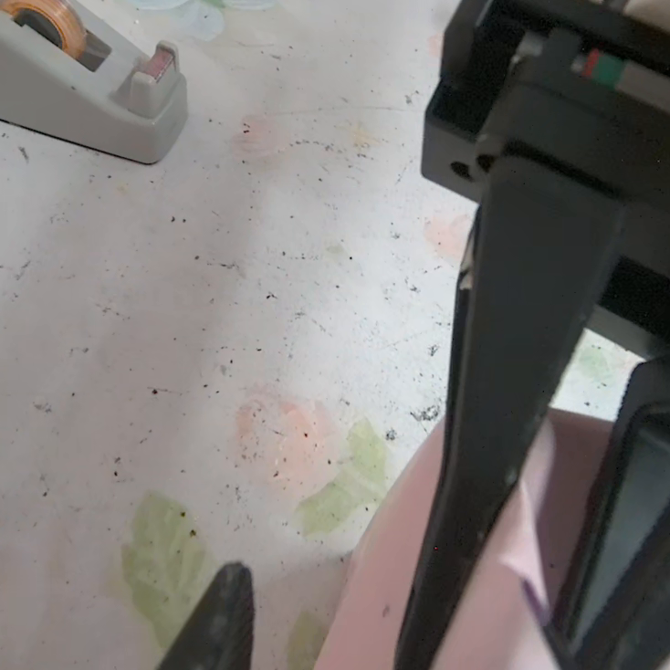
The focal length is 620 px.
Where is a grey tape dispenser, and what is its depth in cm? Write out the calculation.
Pixel: (57, 66)
Edges: (36, 130), (78, 2)
Size in pixels = √((78 − 36)² + (130 − 2)²) = 135 px
Actual size ≈ 6.5 cm
Depth = focal length × actual size / size in pixels = 620 × 6.5 / 135 = 29.9 cm
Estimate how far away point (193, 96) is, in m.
0.374
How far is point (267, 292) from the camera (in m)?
0.304
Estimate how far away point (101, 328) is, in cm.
26.9
